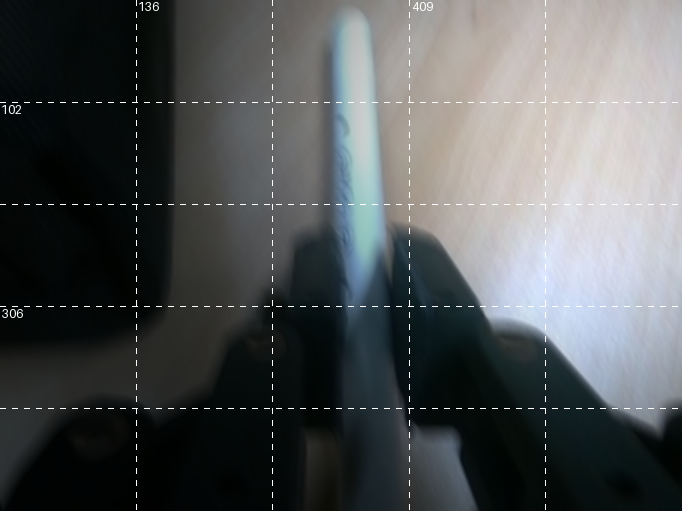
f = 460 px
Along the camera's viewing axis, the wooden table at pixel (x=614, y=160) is 13.7 cm out.
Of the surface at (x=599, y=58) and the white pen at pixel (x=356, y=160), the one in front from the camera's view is the white pen at pixel (x=356, y=160).
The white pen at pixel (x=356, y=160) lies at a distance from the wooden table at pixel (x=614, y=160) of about 8.2 cm.
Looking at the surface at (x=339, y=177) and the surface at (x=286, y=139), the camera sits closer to the surface at (x=339, y=177).
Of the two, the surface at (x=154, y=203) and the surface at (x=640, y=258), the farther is the surface at (x=640, y=258).
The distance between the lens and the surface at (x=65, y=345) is 9.6 cm.
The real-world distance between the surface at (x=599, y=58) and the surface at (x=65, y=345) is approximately 17.9 cm.
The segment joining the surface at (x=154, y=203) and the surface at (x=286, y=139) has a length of 5.5 cm.
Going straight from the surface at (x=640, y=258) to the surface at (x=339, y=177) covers 8.2 cm.
